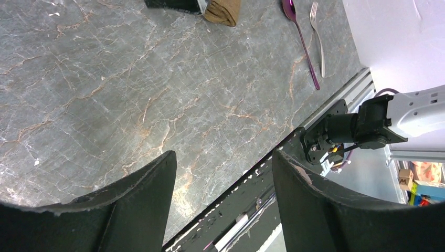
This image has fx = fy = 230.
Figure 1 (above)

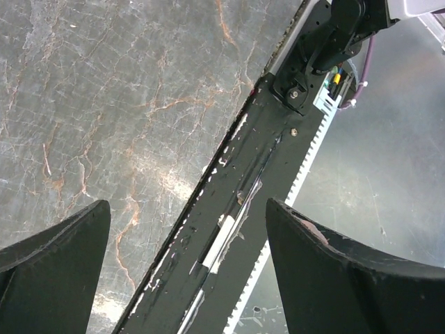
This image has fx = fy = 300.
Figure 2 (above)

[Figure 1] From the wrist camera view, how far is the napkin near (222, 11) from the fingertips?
24.5 cm.
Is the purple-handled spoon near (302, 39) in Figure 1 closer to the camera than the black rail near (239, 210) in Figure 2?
No.
